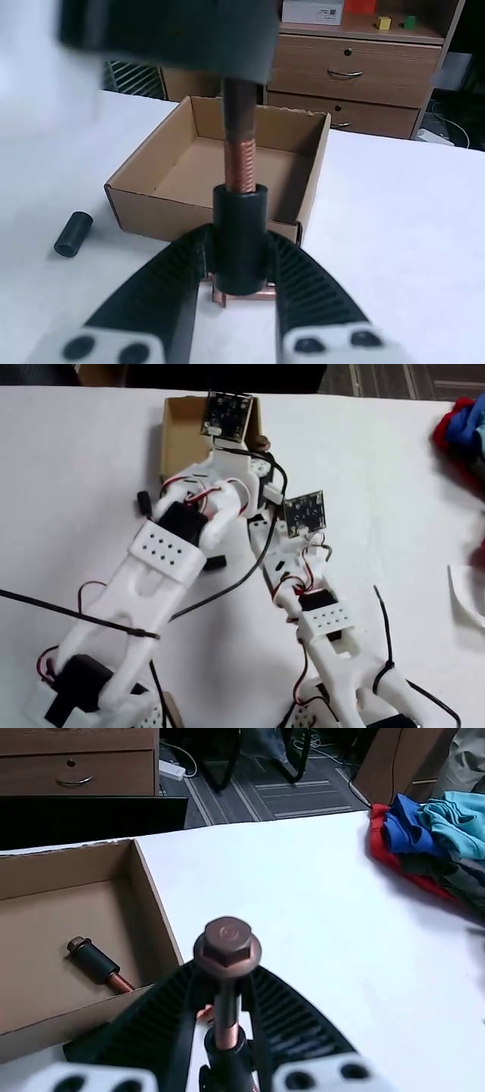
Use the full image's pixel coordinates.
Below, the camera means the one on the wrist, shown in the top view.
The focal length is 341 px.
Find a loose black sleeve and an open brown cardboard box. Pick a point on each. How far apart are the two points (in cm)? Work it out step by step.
Loose black sleeve: at (73, 234), depth ≈ 27.4 cm
Open brown cardboard box: at (152, 205), depth ≈ 26.1 cm
Difference in the image plane ≈ 7.1 cm
Depth difference = 27.4 − 26.1 = 1.3 cm
Straight-line distance = √(difference in the image plane² + depth difference²) = √(7.1² + 1.3²) = 7.2 cm
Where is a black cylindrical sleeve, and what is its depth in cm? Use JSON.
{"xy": [240, 236], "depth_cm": 11.5}
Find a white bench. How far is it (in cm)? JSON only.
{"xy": [394, 228], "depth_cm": 30.0}
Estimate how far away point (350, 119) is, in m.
1.324
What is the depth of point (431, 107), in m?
2.187
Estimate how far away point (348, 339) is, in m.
0.076
